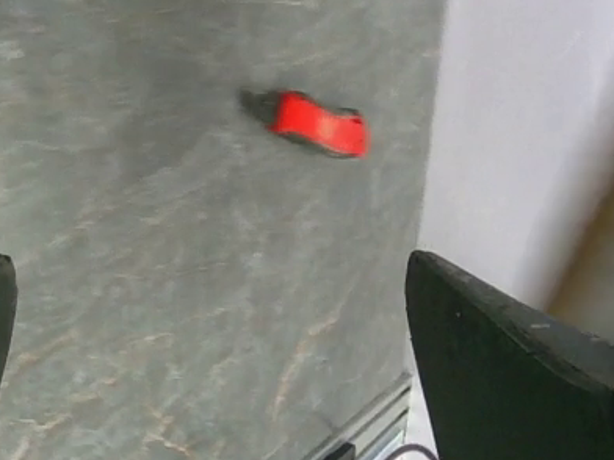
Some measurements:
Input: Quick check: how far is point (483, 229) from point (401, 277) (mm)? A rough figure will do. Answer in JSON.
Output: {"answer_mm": 119}
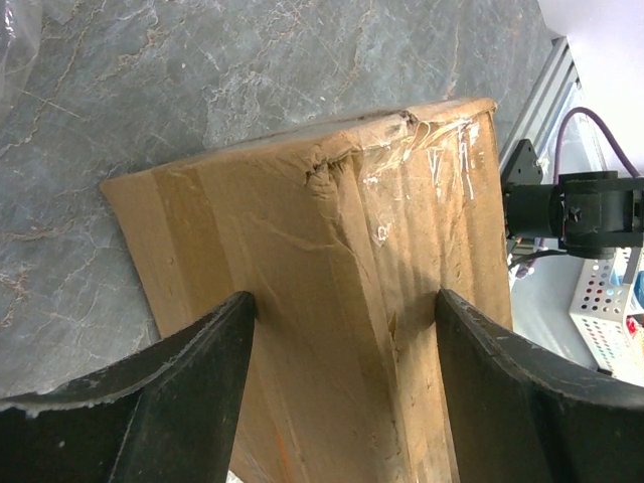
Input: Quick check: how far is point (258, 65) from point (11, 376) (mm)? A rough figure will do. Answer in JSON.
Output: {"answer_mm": 231}
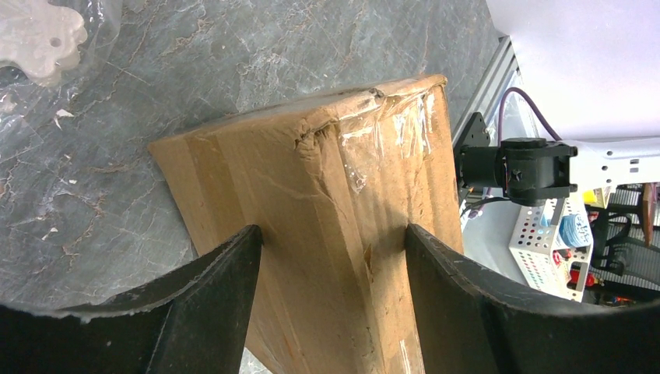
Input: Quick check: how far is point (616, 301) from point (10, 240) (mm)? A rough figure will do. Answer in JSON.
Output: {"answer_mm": 4670}
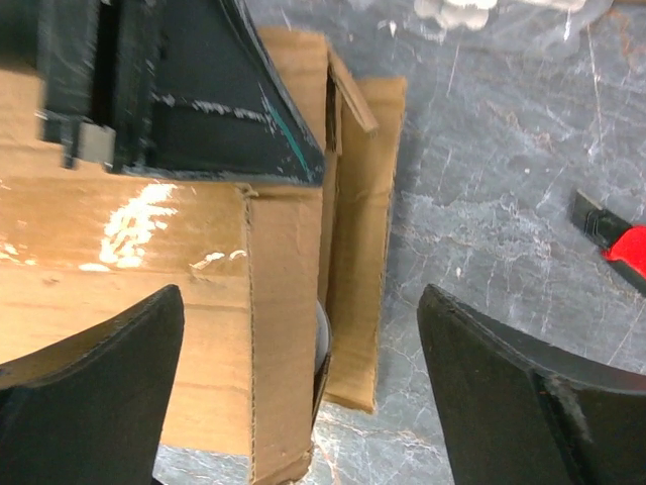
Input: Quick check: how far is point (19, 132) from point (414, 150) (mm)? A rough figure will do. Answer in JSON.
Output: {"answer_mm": 211}
